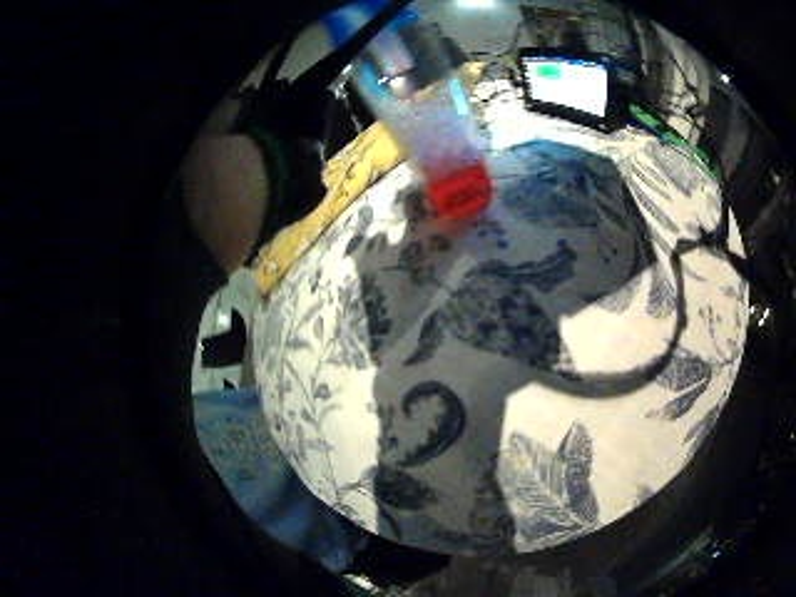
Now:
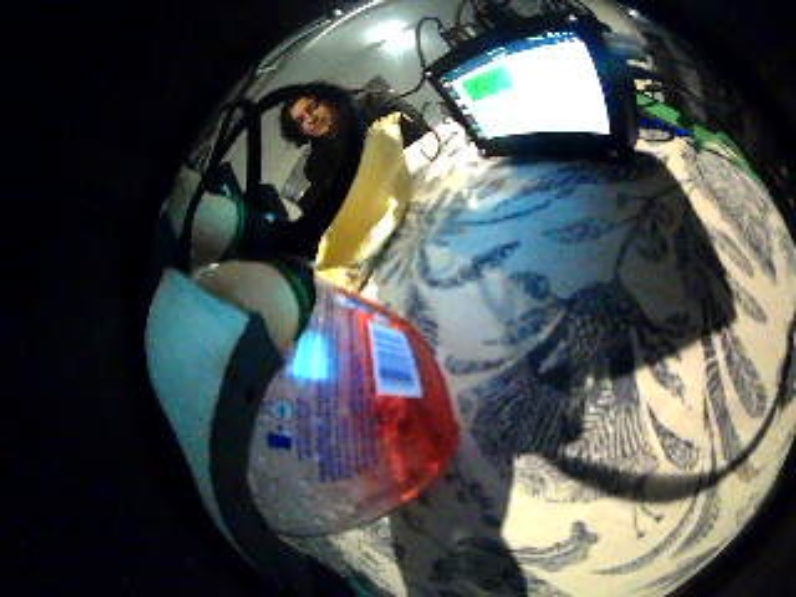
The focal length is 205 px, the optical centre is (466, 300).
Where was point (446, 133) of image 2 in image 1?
[495, 90]
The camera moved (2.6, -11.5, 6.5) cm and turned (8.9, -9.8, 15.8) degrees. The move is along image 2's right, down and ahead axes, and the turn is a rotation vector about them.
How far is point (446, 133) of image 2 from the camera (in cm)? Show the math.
In image 1: (495, 90)
Lens distortion: too large to triangulate
Estimated depth ~ 23.7 cm
